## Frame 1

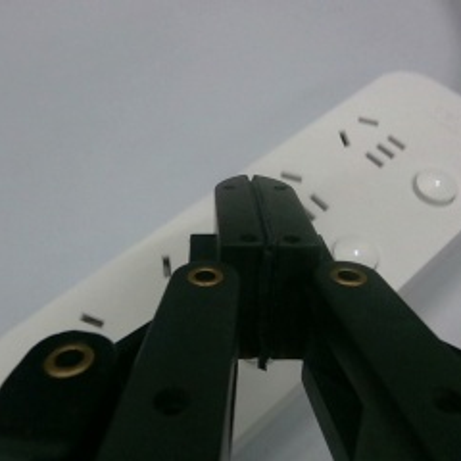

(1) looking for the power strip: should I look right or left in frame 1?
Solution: right
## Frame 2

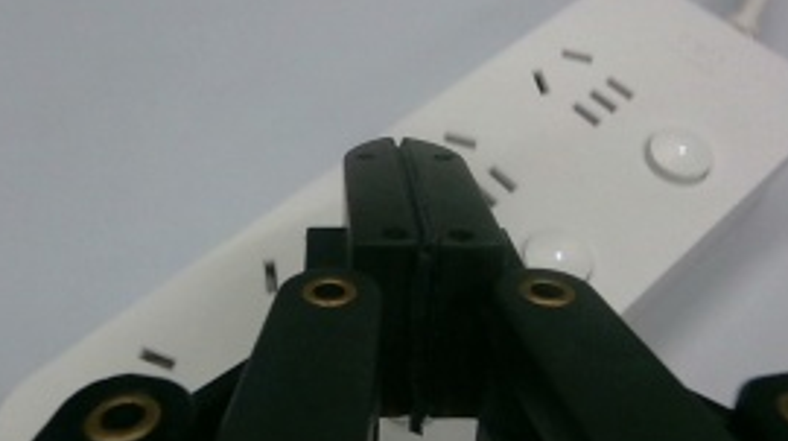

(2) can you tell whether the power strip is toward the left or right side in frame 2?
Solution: right
